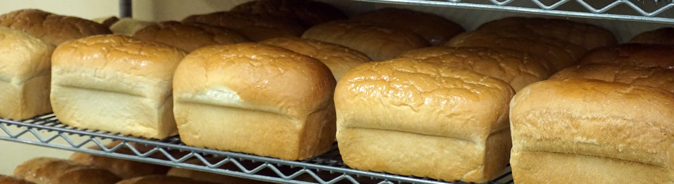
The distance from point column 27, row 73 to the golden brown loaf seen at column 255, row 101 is 13.0 inches.
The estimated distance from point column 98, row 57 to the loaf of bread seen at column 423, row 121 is 16.0 inches.
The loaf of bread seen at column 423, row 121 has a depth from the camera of 37.6 inches.
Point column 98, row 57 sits 43.5 inches from the camera.
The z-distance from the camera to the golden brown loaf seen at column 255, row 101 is 40.5 inches.
